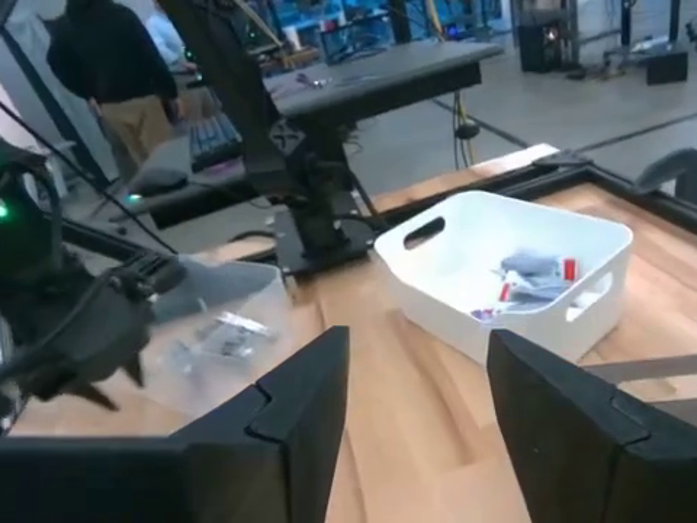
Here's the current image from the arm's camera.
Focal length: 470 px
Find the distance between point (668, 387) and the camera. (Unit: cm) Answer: About 25.0 cm.
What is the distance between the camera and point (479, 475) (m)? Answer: Looks like 0.302 m.
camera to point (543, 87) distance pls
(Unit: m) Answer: Its depth is about 4.245 m.
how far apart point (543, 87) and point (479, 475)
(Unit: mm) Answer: The distance is about 4650 mm.
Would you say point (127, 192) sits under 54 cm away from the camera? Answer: no
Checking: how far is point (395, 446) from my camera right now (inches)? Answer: Roughly 13.4 in from the viewpoint.
